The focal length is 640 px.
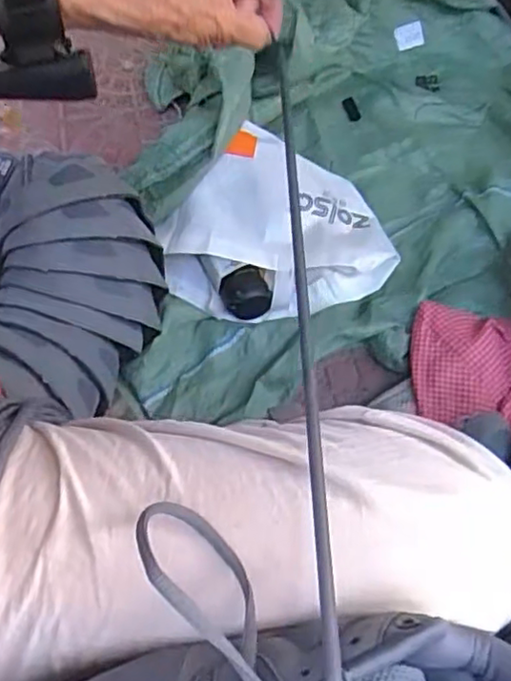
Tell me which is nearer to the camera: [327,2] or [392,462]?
[392,462]

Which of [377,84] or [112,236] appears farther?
[377,84]

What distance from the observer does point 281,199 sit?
2.714ft

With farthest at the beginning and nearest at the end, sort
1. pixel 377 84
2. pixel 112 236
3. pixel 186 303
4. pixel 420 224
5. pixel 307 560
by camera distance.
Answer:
pixel 377 84, pixel 420 224, pixel 186 303, pixel 112 236, pixel 307 560

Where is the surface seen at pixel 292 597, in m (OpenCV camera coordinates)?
(0.016, 0.110, 0.281)

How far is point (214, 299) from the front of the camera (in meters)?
0.82

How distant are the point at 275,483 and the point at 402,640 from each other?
3.51 inches

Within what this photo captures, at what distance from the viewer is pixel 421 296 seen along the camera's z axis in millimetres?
836

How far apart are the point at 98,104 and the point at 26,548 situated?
2.895ft

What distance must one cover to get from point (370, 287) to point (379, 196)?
20.2 centimetres

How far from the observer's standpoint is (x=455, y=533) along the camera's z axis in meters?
0.29

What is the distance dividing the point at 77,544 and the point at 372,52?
3.320 ft

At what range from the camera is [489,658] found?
11.11 inches

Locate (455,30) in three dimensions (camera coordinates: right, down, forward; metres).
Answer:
(0.356, -0.553, 1.098)

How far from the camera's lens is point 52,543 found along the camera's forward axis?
0.29m

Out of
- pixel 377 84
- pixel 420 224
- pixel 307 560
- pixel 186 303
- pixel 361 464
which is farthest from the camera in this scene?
pixel 377 84

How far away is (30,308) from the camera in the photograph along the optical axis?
0.68 meters

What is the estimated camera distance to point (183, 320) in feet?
2.69

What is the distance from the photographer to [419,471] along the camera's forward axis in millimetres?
310

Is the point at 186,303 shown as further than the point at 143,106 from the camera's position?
No

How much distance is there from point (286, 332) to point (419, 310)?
0.17 meters

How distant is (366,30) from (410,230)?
374 millimetres

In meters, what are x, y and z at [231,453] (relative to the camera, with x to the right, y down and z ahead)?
(-0.012, 0.055, 0.321)
